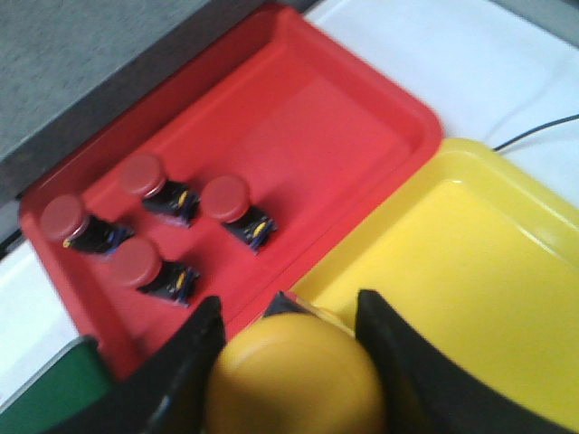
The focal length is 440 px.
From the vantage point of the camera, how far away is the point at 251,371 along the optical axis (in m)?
0.087

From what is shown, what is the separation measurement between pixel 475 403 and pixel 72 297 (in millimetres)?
369

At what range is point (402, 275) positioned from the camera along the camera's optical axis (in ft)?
1.141

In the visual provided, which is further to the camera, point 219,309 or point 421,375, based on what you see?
point 219,309

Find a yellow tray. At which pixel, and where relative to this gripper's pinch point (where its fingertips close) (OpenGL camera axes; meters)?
(488, 262), offset (0.149, -0.010, -0.220)

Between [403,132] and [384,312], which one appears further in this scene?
[403,132]

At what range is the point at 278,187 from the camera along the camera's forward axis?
15.87 inches

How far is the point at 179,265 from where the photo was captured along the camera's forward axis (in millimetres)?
351

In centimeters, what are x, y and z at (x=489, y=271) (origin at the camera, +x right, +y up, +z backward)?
(15.1, -4.8, -33.4)

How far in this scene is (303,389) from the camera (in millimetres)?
85

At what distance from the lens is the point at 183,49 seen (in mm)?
408

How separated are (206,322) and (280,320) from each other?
0.016m

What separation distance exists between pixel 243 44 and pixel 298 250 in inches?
8.73

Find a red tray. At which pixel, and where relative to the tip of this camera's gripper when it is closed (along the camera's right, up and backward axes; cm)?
[298,136], offset (0.9, 9.9, -30.4)

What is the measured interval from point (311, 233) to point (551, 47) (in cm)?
27.5

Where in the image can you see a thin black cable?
(534,131)

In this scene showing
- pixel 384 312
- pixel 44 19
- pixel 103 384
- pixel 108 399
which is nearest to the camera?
pixel 108 399

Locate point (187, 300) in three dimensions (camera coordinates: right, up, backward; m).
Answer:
(-0.082, -0.078, -0.372)

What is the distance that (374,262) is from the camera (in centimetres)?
35.7

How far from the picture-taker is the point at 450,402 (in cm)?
6.6
